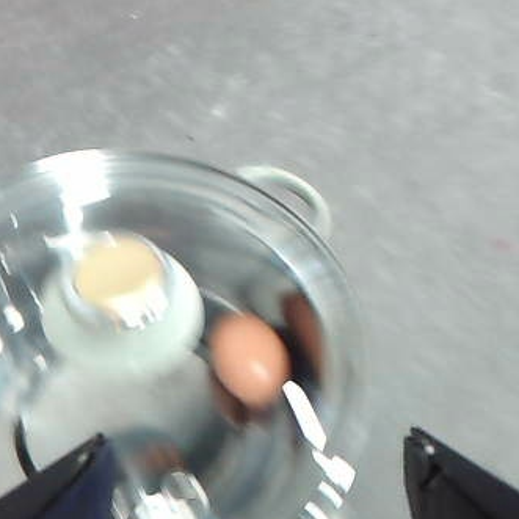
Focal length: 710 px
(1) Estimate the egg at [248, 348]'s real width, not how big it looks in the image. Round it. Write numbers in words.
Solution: Six centimetres
